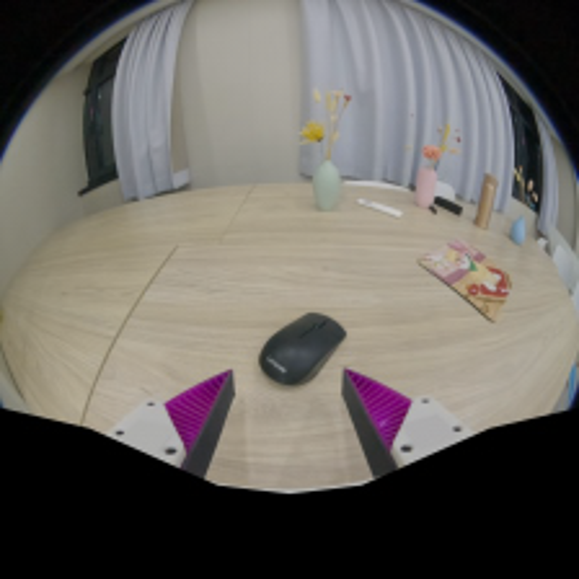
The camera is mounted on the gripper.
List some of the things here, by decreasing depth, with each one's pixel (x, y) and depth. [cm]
1. small black object: [453, 208]; 64.5 cm
2. pink vase: [425, 179]; 58.1 cm
3. light green vase: [326, 182]; 51.2 cm
4. orange flower: [427, 151]; 49.6 cm
5. yellow flower: [311, 133]; 43.8 cm
6. colorful booklet: [463, 267]; 37.7 cm
7. black computer mouse: [298, 350]; 21.9 cm

